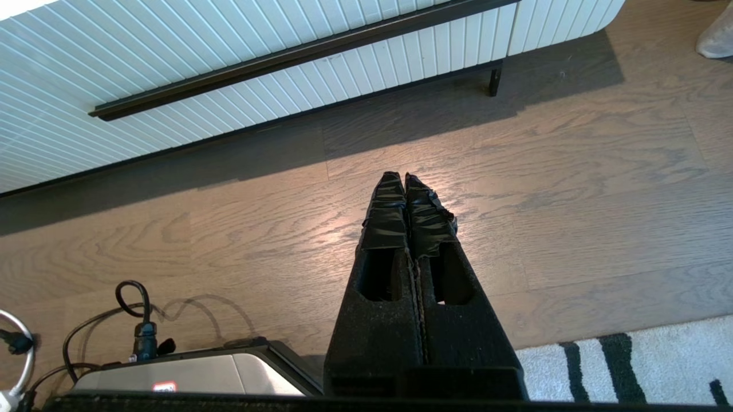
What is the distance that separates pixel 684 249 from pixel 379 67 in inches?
20.77

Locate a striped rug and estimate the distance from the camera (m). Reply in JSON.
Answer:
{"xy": [630, 361], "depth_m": 0.523}

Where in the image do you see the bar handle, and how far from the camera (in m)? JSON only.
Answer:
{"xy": [298, 54], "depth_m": 0.467}

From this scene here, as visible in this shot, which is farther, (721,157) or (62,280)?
(62,280)

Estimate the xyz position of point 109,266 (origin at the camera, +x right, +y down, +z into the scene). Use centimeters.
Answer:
(-55.7, 12.8, 78.6)

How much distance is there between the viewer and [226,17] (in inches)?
16.02

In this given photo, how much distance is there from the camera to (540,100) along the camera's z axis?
63.8 centimetres

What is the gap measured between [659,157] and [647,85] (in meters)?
0.125

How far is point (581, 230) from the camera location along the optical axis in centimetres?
57.7

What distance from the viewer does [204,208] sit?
76.2 centimetres

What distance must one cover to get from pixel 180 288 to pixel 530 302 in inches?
25.78

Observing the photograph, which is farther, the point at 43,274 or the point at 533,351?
the point at 43,274

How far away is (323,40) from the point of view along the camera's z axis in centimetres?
45.6

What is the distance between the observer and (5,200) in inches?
35.12

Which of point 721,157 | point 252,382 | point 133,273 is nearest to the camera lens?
point 252,382

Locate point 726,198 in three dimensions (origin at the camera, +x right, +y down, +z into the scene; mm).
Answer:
(538, -15, 537)

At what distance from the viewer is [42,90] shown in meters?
0.472

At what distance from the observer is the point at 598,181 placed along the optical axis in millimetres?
586

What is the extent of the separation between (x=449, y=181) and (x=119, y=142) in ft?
1.874
